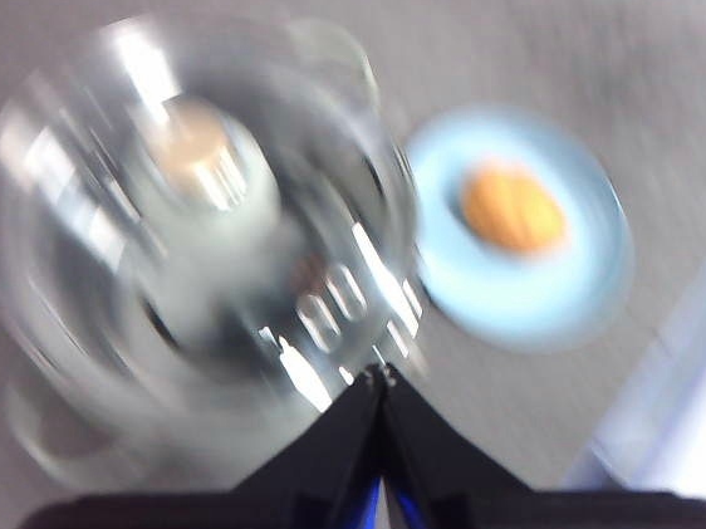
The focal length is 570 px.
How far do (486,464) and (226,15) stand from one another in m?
0.577

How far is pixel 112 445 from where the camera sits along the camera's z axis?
0.417 m

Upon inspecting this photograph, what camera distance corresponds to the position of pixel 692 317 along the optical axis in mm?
478

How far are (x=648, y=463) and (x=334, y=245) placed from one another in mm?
293

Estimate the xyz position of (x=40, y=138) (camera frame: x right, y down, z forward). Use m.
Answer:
(-0.182, -0.074, 0.345)

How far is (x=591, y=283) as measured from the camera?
472 millimetres

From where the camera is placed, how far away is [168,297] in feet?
1.351

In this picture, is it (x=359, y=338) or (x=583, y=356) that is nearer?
(x=359, y=338)

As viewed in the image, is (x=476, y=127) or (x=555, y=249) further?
(x=476, y=127)

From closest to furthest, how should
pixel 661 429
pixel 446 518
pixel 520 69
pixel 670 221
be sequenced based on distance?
pixel 446 518 → pixel 661 429 → pixel 670 221 → pixel 520 69

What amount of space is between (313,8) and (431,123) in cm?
17.5

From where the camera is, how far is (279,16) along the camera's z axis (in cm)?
57.4

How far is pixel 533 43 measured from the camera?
58.1 centimetres

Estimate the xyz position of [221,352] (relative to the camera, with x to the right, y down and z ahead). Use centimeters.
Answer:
(-9.2, 6.2, 40.6)

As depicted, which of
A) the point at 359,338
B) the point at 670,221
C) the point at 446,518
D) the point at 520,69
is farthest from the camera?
the point at 520,69

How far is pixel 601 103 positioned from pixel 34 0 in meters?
0.556

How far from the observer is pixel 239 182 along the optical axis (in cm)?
29.3

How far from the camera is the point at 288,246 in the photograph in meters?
0.416

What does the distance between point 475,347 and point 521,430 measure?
0.236ft

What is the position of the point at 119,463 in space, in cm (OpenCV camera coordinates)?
(-16.4, 14.1, 41.3)

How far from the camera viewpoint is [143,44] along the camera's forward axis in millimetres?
369

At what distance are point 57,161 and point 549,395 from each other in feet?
1.257

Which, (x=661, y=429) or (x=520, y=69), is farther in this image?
(x=520, y=69)
